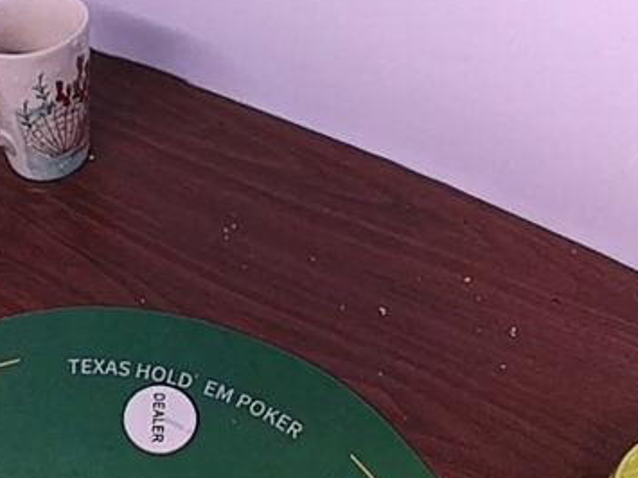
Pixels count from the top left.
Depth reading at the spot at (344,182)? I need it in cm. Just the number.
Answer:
54.6
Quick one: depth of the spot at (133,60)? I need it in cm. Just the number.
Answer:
60.0
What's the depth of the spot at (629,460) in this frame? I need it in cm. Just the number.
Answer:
37.8
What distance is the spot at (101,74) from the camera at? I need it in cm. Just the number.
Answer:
57.5
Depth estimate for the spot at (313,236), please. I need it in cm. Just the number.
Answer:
50.1
